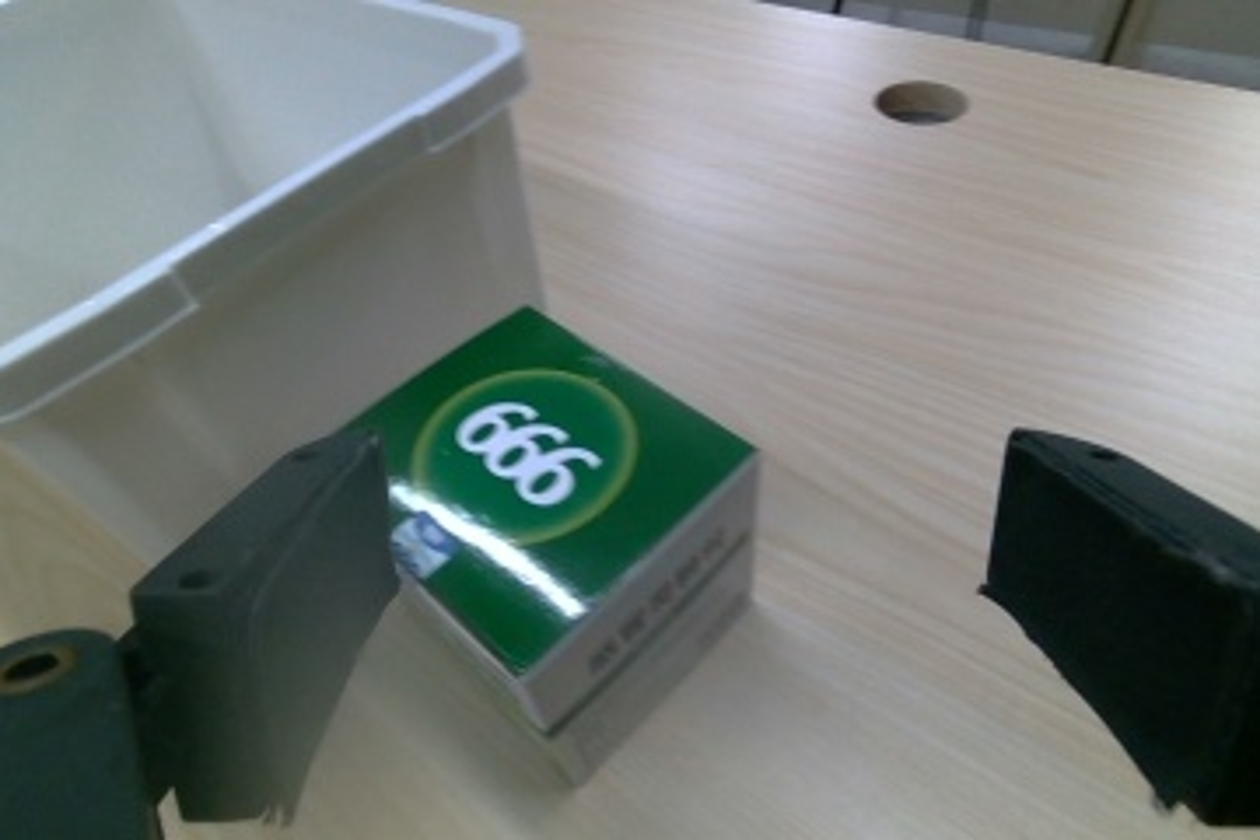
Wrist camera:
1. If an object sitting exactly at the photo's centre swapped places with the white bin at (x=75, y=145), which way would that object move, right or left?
Left.
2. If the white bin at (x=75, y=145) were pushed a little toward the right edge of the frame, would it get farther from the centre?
No.
